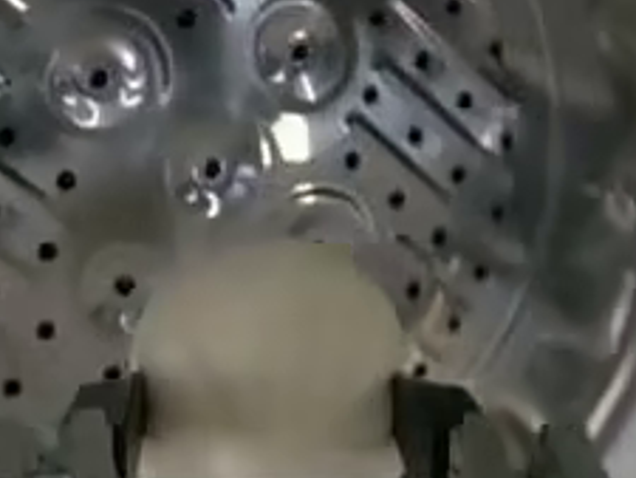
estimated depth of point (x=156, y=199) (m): 0.32
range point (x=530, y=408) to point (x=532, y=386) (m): 0.01
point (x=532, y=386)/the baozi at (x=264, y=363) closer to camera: baozi at (x=264, y=363)
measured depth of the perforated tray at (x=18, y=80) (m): 0.29
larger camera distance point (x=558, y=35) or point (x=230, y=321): point (x=558, y=35)
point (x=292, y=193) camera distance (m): 0.34
